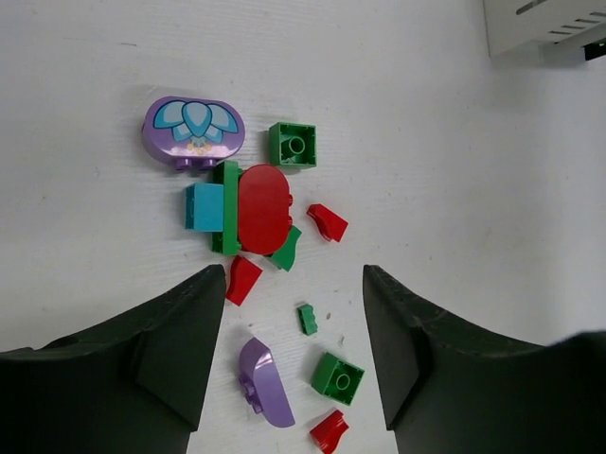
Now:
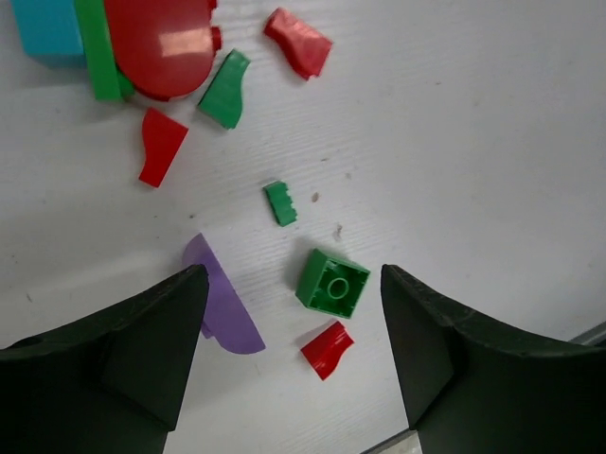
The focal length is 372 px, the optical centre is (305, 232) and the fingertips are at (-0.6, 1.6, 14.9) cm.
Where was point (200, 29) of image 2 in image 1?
[283, 217]
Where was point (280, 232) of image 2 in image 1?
[304, 339]
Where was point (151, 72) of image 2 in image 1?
[254, 240]
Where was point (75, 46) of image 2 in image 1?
[219, 227]
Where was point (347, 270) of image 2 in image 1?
[348, 369]
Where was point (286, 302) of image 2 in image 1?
[303, 391]
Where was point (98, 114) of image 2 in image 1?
[207, 257]
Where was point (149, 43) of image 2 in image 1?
[256, 224]
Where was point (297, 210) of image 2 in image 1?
[318, 324]
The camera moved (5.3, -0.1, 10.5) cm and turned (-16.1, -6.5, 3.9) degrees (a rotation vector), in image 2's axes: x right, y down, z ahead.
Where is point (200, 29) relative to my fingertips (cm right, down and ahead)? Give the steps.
In image 1: (283, 217)
Lens distortion: small
With the camera's turn undone = (283, 217) rotated by (16.1, 6.5, -3.9) degrees = (321, 108)
Shift in x = 321 - 200 = 121 px
Pixels from centre = 321 - 305 = 16 px
Depth = (focal length * move right - pixels from centre * move ahead) / shift = (372 * 5.3 - 16 * 10.5) / 121 = (1971.6 - 168) / 121 = 1803.6 / 121 = 14.9 cm
Right of the camera = (x - centre x) * depth / focal length = (200 - 305) * 14.9 / 372 = -4.2 cm
Down from the camera = (y - centre y) * depth / focal length = (29 - 232) * 14.9 / 372 = -8.1 cm
Offset = (right, down, depth) - fingertips = (-4.2, -8.1, 14.9) - (-0.6, 1.6, 14.9) = (-3.6, -9.7, 0.0) cm
Is that point where the fingertips would close? no
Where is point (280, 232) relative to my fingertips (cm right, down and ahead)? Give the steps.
In image 1: (304, 339)
Lens distortion: small
With the camera's turn undone = (304, 339) rotated by (16.1, 6.5, -3.9) degrees = (349, 230)
Shift in x = 349 - 280 = 69 px
Pixels from centre = 349 - 305 = 44 px
Depth = (focal length * move right - pixels from centre * move ahead) / shift = (372 * 5.3 - 44 * 10.5) / 69 = (1971.6 - 462) / 69 = 1509.6 / 69 = 21.9 cm
Right of the camera = (x - centre x) * depth / focal length = (280 - 305) * 21.9 / 372 = -1.5 cm
Down from the camera = (y - centre y) * depth / focal length = (232 - 232) * 21.9 / 372 = 0.0 cm
Offset = (right, down, depth) - fingertips = (-1.5, 0.0, 21.9) - (-0.6, 1.6, 14.9) = (-0.9, -1.6, 7.0) cm
Is that point where the fingertips would close? no
